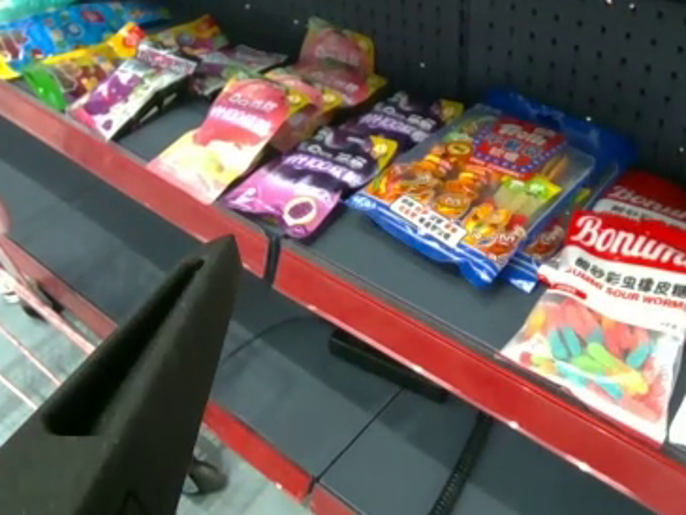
the surface at 641,140 camera distance ... 0.59 m
distance camera to the surface at 420,74 ... 0.75 m
closer to viewer the surface at 233,361 vs the surface at 170,62 ... the surface at 170,62
